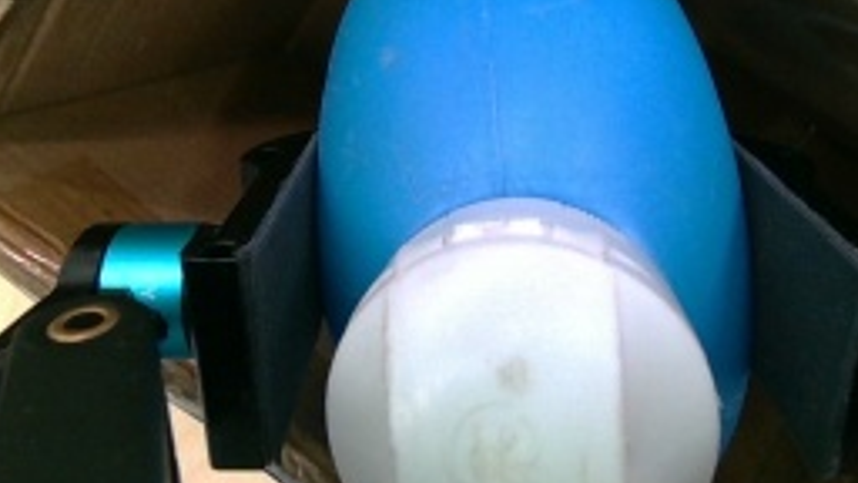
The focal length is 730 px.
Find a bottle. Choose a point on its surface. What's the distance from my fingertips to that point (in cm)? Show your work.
Where the fingertips would meet: at (518, 219), depth ≈ 11.4 cm
Bottle: at (457, 424), depth ≈ 5.9 cm
Ahead = object depth - fingertip depth = 5.9 - 11.4 = -5.5 cm
Right of the fingertips ≈ -0.9 cm
Down from the fingertips ≈ 1.3 cm
Total distance = sqrt(ahead^2 + right^2 + down^2) = sqrt((-5.5)^2 + (-0.9)^2 + 1.3^2) = 5.7 cm
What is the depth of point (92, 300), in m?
0.072
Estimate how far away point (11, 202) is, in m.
0.102
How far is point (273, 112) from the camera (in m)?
0.199
